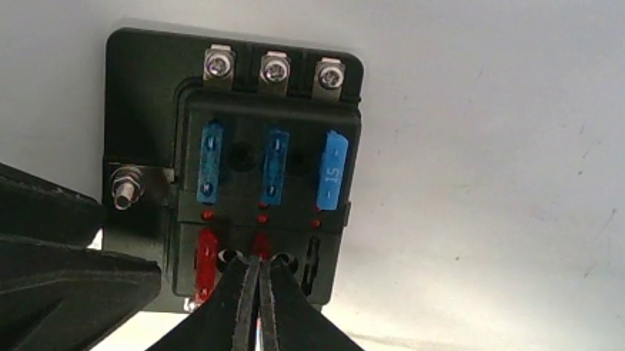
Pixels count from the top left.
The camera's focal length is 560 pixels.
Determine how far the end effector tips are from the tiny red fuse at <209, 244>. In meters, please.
0.012 m in a straight line.
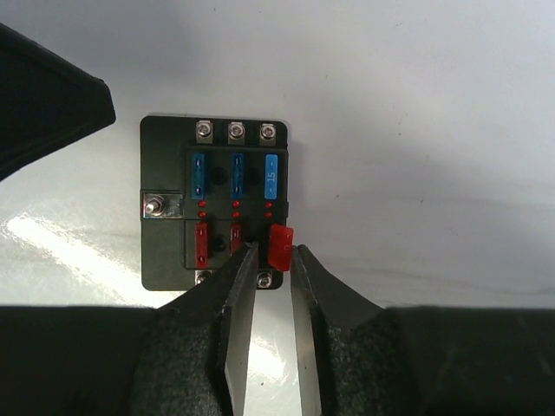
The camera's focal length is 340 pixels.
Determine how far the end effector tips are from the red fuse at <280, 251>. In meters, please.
0.007 m in a straight line.
